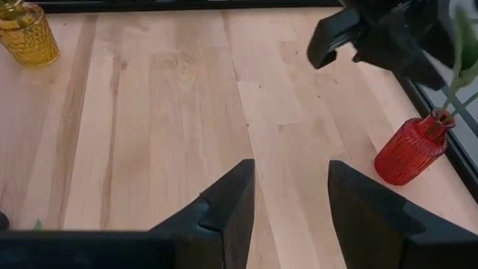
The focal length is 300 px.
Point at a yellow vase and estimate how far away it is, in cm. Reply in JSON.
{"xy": [17, 25], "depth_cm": 42.1}
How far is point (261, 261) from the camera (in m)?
0.340
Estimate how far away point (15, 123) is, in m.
0.404
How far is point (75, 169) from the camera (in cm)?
37.7
